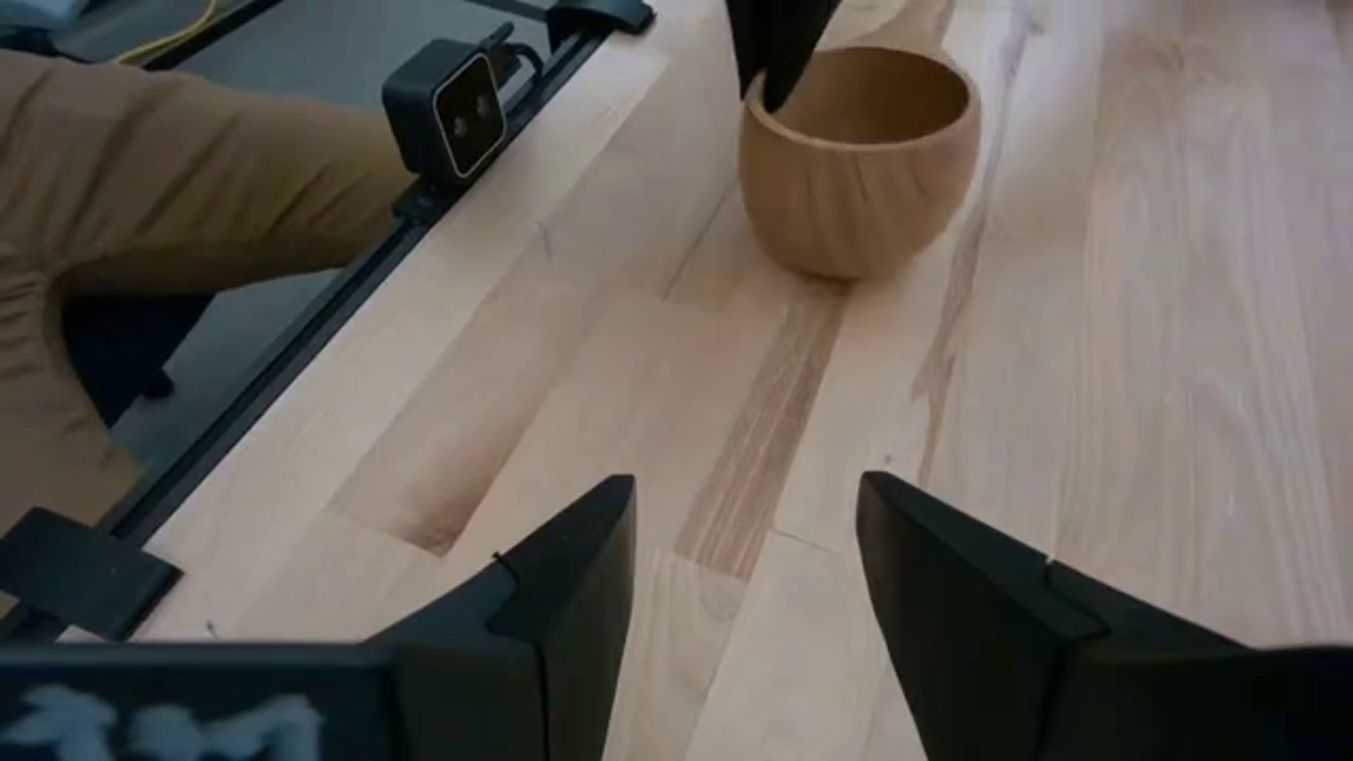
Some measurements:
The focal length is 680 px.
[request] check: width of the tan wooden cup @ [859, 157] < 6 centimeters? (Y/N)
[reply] N
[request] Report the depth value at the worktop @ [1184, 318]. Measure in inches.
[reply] approx. 12 inches
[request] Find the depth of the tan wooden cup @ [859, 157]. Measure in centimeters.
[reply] approx. 25 centimeters
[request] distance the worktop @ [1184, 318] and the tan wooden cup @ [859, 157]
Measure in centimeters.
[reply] approx. 17 centimeters
